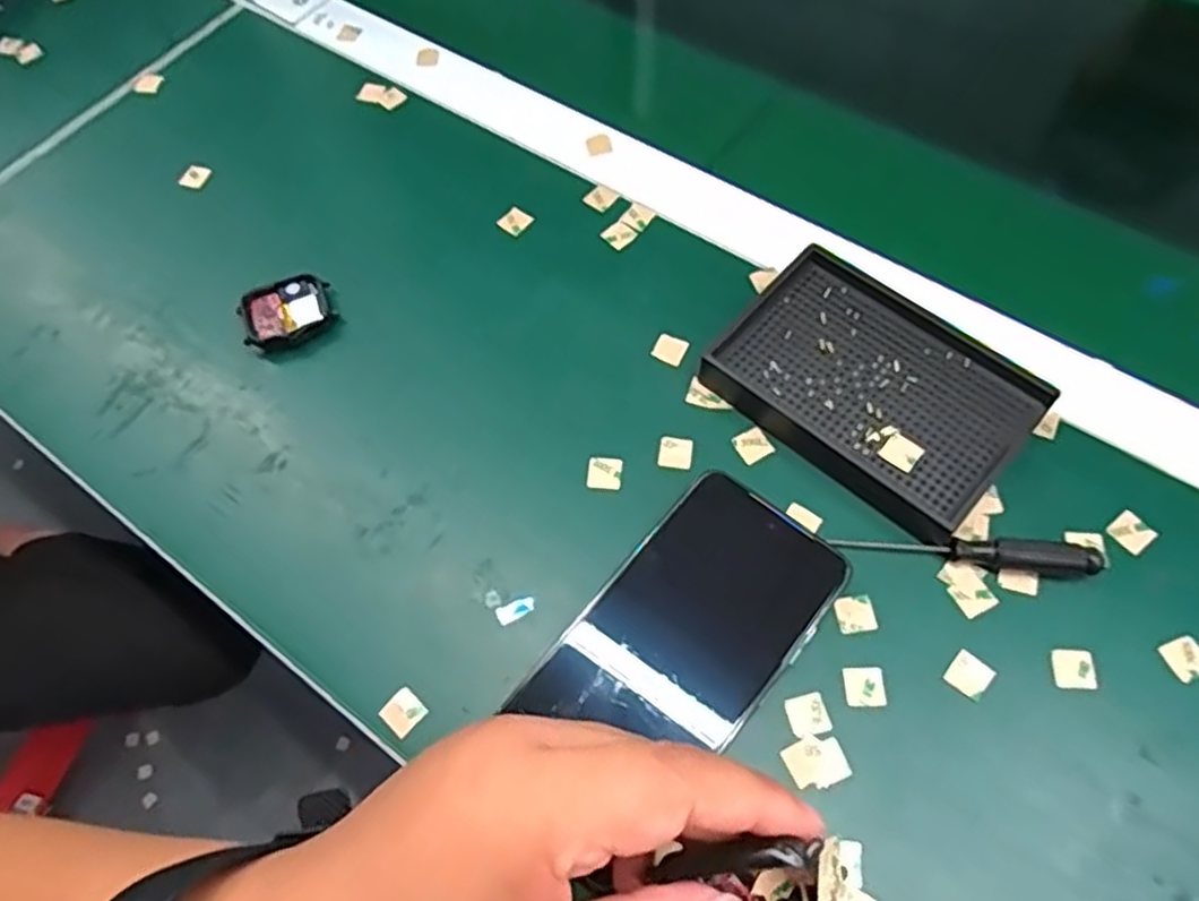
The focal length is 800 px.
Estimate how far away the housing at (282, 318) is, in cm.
42.9
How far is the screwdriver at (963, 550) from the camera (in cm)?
34.6
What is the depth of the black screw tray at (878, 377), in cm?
38.3
